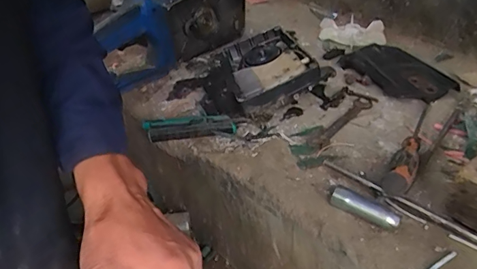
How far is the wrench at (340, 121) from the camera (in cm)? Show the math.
Edges: (313, 147), (369, 99)
Actual size across the line of sight: about 10.2 cm
Apparent size = sqrt((369 - 313)^2 + (147 - 99)^2) = 74 px
Focal length: about 420 px
Depth = focal length * actual size / apparent size = 420 * 10.2 / 74 = 57.9 cm
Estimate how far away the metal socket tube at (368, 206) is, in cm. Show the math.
Edges: (331, 193), (399, 224)
Actual size across the line of sight: about 7.7 cm
Apparent size = sqrt((399 - 331)^2 + (224 - 193)^2) = 75 px
Depth = focal length * actual size / apparent size = 420 * 7.7 / 75 = 43.1 cm
